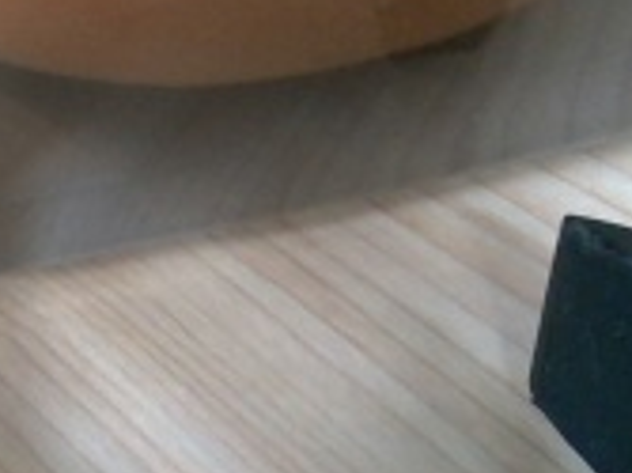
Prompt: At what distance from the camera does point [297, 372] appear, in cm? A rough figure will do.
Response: 11 cm.

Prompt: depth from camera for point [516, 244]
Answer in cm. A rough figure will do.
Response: Roughly 13 cm from the viewpoint.

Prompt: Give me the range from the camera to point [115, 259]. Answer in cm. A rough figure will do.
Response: 12 cm, roughly.

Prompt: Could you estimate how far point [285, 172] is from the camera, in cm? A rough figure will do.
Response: Looks like 13 cm.

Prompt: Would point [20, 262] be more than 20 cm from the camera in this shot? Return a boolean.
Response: false

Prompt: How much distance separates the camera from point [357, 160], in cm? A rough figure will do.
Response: 13 cm or so.

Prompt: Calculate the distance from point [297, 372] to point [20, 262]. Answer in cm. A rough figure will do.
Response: ~5 cm

